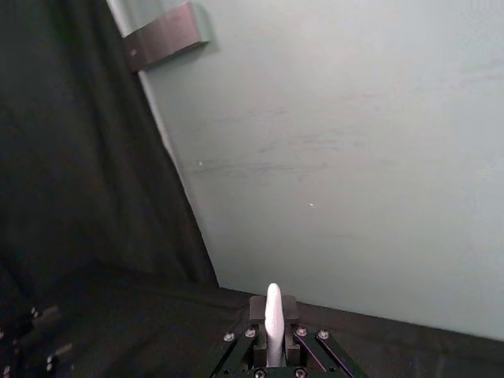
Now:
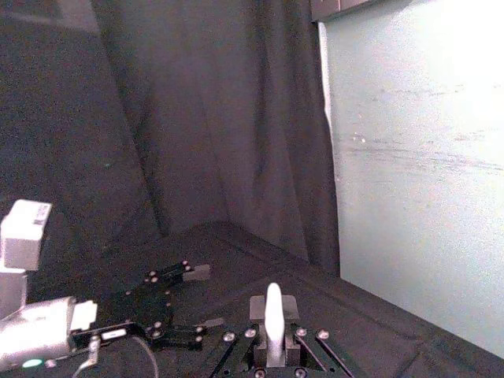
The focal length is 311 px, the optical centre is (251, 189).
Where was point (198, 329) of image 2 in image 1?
[49, 360]
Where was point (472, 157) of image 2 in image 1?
[273, 163]
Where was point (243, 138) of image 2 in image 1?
[94, 182]
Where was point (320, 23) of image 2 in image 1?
[141, 72]
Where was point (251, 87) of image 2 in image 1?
[89, 134]
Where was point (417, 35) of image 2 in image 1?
[214, 78]
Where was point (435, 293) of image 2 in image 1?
[283, 270]
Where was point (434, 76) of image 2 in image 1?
[233, 108]
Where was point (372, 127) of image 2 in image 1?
[204, 151]
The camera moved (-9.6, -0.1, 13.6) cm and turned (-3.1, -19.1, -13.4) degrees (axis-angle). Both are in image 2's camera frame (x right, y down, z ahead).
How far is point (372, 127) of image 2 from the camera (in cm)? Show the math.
Match in image 1: (204, 151)
Lens distortion: small
With the camera's turn undone = (204, 151) rotated by (3.1, 19.1, 13.4) degrees = (320, 136)
Parallax in x = 320 - 372 = -52 px
Pixels from centre = 320 - 251 = 69 px
Depth = (focal length * move right - pixels from centre * move ahead) / parallax = (311 * (-9.6) - 69 * 13.6) / (-52) = (-2985.6 - 938.4) / (-52) = -3924 / (-52) = 75.5 cm
